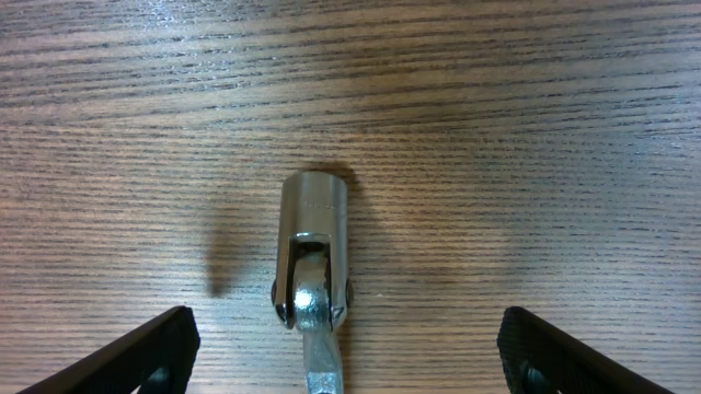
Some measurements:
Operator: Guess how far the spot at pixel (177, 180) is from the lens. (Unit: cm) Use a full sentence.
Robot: The depth of the spot at pixel (177, 180) is 9.6 cm.
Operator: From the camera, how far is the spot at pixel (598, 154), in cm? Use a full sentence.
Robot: The depth of the spot at pixel (598, 154) is 9.5 cm.
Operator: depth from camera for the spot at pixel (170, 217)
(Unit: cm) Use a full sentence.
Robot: The camera is separated from the spot at pixel (170, 217) by 9.9 cm.
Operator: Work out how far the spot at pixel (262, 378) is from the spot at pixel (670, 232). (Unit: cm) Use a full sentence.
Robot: The spot at pixel (262, 378) and the spot at pixel (670, 232) sit about 13.6 cm from each other.
